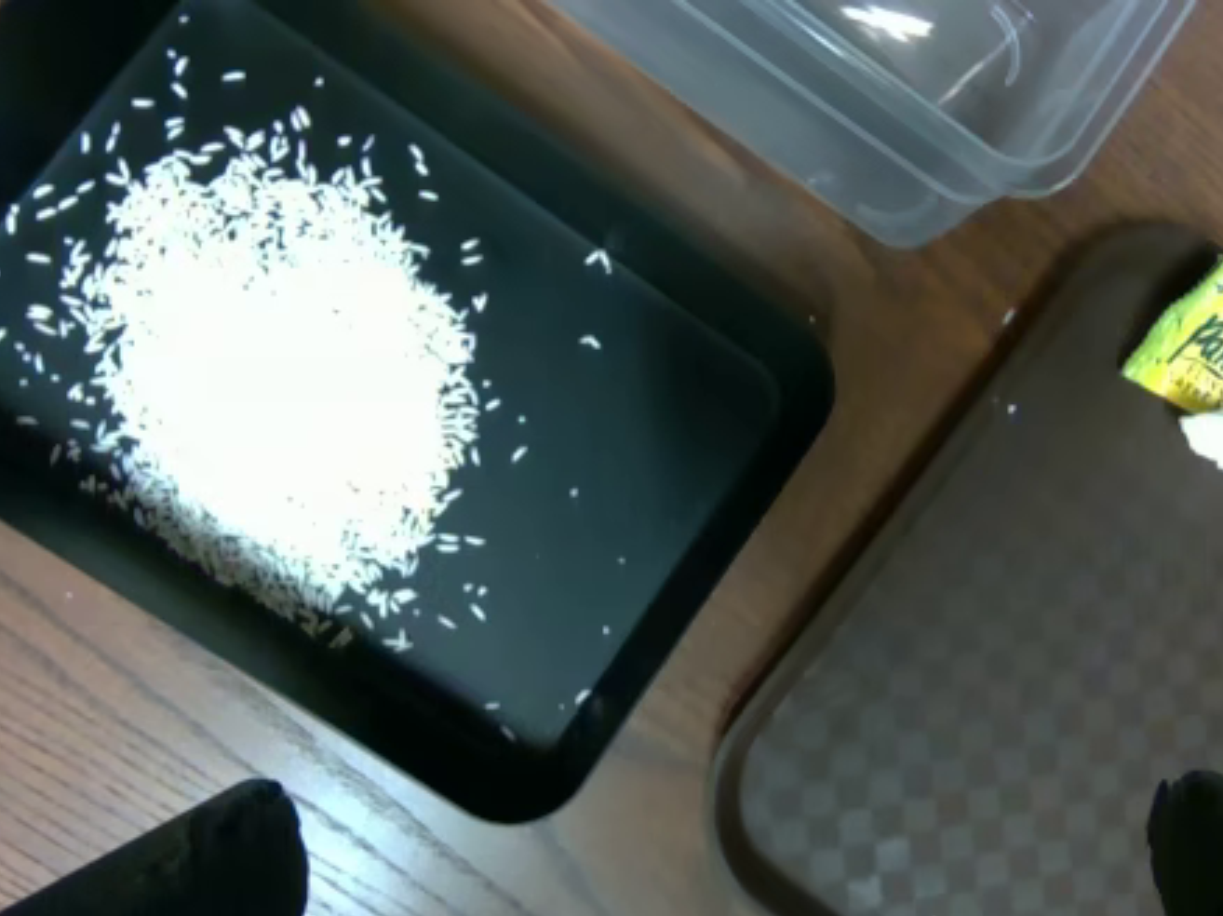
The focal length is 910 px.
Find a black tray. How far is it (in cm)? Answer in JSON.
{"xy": [668, 420], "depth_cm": 32.5}
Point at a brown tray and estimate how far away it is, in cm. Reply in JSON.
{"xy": [1059, 652], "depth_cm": 34.0}
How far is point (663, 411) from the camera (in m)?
0.325
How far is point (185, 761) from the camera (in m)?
0.302
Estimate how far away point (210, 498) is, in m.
0.302
